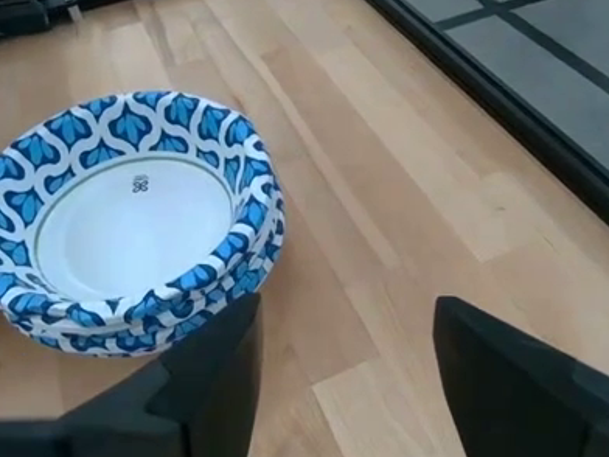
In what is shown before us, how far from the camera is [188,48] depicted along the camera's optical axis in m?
0.541

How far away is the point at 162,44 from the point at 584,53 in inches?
77.38

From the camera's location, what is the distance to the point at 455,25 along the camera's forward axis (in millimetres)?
2157

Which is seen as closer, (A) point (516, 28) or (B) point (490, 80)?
(B) point (490, 80)

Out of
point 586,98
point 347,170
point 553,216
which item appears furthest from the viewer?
point 586,98

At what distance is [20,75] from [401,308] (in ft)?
1.502

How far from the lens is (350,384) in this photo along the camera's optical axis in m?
0.300

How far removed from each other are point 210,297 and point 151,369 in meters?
0.191

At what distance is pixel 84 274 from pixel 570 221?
0.337m

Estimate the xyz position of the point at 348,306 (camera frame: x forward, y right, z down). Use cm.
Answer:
(33.4, 2.9, 5.2)

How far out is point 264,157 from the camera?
31.3cm

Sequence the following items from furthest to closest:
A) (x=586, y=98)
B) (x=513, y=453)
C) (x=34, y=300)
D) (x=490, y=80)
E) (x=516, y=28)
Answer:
(x=516, y=28), (x=586, y=98), (x=490, y=80), (x=34, y=300), (x=513, y=453)

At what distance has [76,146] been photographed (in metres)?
0.347

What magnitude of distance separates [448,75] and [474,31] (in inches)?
73.18

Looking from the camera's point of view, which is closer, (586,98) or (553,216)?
(553,216)

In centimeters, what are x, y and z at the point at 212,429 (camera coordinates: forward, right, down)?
(7.0, -1.3, 2.8)

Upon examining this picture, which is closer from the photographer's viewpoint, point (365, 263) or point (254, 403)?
point (254, 403)

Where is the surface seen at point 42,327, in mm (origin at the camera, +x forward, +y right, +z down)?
(251, -130, 49)

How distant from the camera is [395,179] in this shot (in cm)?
40.6

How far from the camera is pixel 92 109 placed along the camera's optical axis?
34.9 centimetres

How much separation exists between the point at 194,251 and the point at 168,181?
2.55 inches

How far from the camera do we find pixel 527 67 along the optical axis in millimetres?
1948

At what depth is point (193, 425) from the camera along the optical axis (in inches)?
2.46
